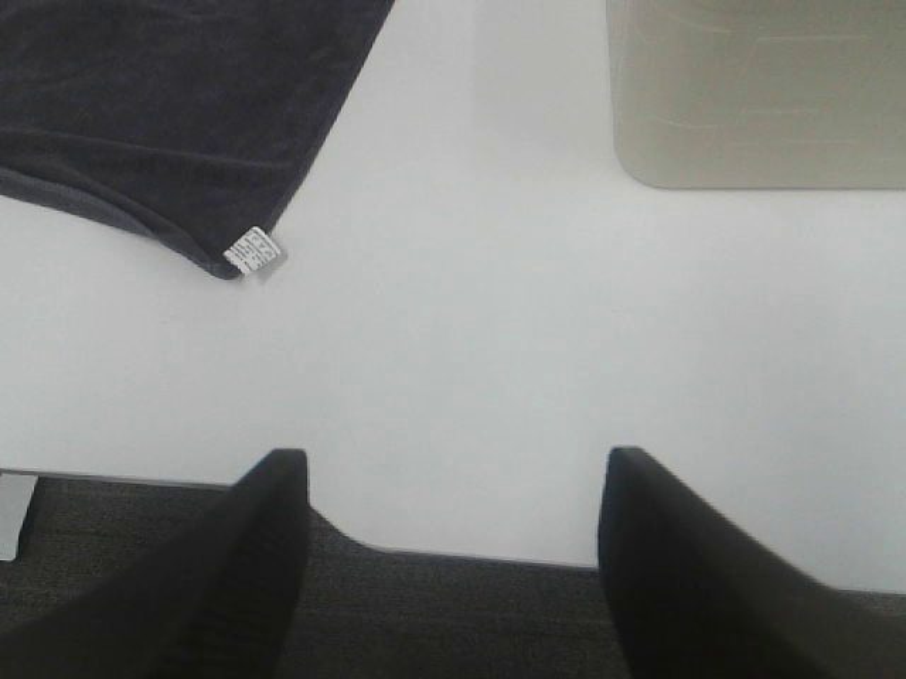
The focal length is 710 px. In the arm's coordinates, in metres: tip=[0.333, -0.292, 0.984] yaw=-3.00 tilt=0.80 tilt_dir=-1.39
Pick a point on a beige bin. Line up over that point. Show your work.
Beige bin: pixel (741, 92)
Where the gripper would land: (470, 631)
Error right in the image ≈ 0.132 m
Error up in the image ≈ 0.208 m
Image right, in the arm's axes = (cos(yaw), sin(yaw)) = (cos(-3.00), sin(-3.00)) = (-0.990, -0.141)
Image up, in the arm's axes = (-sin(yaw), cos(yaw)) = (0.141, -0.990)
Move = error right × image right + error up × image up = 0.132 × (-0.990, -0.141) + 0.208 × (0.141, -0.990) = (-0.101, -0.225) m
New position = tip + move = (0.333, -0.292) + (-0.101, -0.225) = (0.232, -0.517) m
Length of the move = √((-0.101)² + (-0.225)²) = 0.247 m
Lined up already (within 0.02 m)? 0.247 ≥ 0.02, so no
